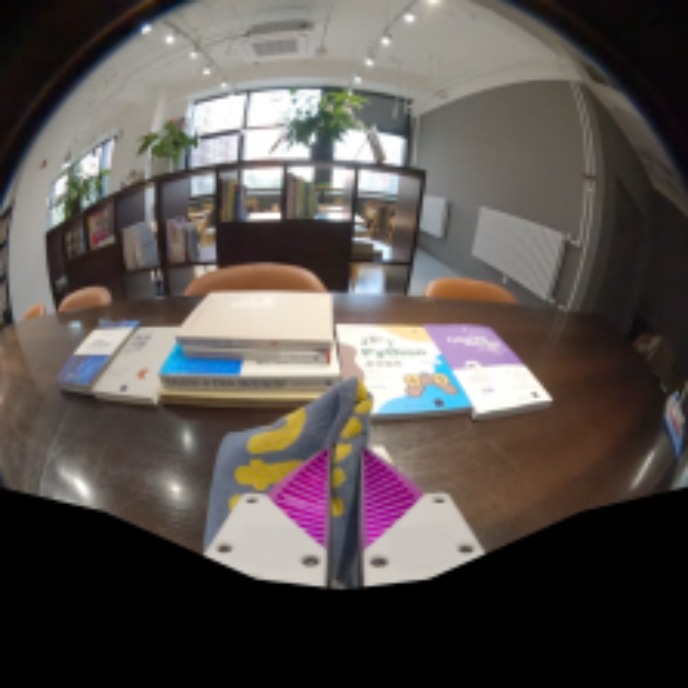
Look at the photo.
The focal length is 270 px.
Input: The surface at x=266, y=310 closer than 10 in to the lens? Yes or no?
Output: No
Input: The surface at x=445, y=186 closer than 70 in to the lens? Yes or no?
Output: No
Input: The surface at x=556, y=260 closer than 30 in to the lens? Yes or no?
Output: No
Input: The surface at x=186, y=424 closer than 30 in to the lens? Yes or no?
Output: Yes
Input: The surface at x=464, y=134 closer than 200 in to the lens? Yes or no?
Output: Yes
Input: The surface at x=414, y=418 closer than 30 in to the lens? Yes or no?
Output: Yes
